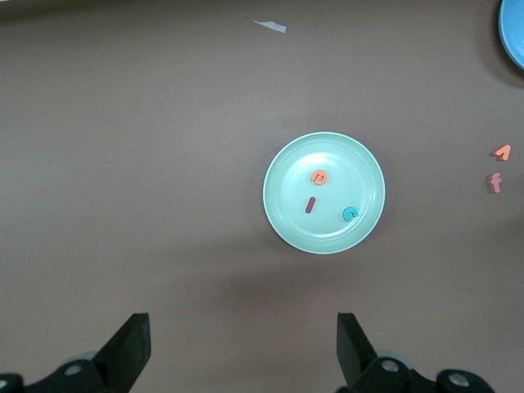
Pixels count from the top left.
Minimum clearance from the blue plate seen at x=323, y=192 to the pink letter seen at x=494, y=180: 18 centimetres
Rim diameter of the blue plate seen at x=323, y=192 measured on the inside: 19 centimetres
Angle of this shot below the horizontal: 86 deg
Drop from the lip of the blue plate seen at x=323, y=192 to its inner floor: 2 centimetres
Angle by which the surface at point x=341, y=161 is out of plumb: 82 deg
